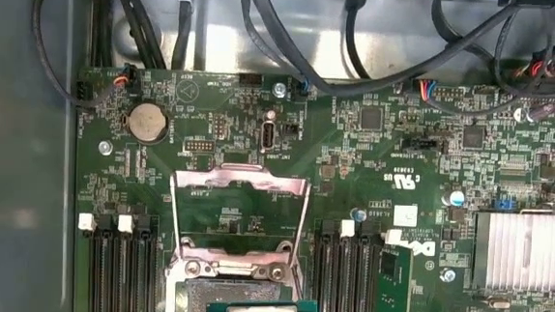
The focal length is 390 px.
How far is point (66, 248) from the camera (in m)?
0.207
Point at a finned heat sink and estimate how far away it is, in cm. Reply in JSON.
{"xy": [516, 249], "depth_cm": 20.7}
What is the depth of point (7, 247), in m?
0.157
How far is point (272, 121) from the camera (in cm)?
20.4
